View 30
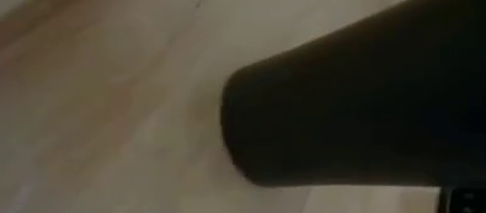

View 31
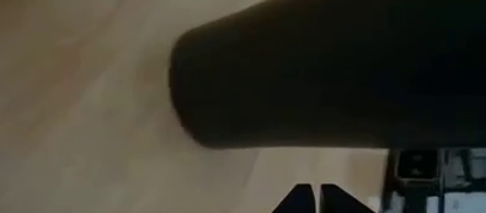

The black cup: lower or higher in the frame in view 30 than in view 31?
Lower.
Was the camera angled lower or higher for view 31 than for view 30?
Lower.
